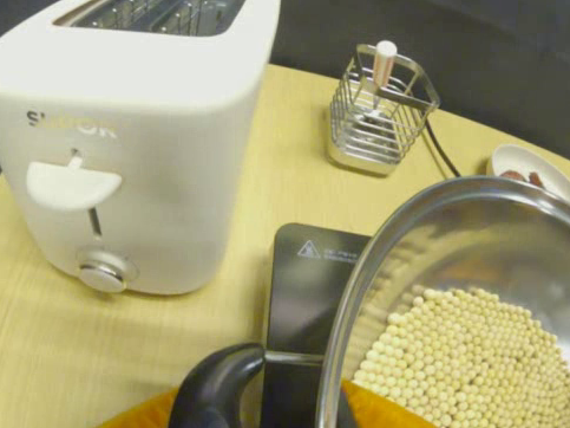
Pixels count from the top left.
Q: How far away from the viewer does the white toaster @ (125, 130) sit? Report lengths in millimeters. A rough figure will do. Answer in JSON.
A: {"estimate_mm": 123}
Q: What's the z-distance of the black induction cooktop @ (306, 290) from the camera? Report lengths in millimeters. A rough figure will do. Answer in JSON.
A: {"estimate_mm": 204}
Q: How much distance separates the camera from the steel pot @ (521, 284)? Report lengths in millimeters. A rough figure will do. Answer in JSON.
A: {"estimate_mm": 219}
